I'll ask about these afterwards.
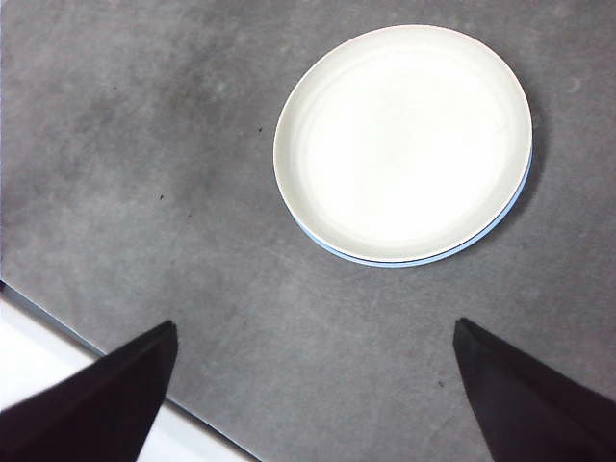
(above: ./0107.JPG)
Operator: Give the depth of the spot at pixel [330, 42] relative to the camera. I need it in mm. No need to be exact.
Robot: around 446 millimeters
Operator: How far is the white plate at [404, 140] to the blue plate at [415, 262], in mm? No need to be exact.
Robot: around 118 millimeters
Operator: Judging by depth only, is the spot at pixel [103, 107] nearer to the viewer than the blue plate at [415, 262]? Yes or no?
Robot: no
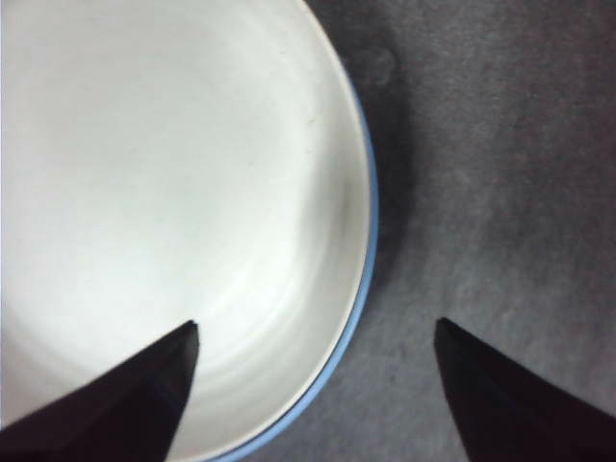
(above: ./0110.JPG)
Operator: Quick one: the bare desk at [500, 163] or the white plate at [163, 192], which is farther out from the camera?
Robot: the white plate
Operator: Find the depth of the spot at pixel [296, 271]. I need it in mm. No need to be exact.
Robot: around 175 millimeters
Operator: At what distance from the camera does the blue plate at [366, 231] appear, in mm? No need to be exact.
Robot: around 144 millimeters
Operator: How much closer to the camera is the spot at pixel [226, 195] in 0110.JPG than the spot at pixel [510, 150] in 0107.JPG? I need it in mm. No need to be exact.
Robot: 159 millimeters
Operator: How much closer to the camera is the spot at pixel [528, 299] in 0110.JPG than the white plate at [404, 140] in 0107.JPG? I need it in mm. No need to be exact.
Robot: 226 millimeters
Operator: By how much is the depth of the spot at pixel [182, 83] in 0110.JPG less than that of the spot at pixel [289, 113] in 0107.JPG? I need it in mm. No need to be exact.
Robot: 224 millimeters
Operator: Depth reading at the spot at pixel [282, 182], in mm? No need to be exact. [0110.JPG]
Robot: around 175 millimeters
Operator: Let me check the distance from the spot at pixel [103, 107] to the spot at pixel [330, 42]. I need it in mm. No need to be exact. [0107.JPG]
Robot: around 281 millimeters
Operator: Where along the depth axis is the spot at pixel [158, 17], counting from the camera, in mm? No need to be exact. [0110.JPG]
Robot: around 186 millimeters
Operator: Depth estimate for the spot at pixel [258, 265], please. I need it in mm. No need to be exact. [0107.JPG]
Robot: around 383 millimeters
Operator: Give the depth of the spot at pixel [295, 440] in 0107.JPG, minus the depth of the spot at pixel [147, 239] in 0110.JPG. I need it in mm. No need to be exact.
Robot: 130 millimeters
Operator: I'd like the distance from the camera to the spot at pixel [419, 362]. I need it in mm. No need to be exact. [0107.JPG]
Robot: around 314 millimeters
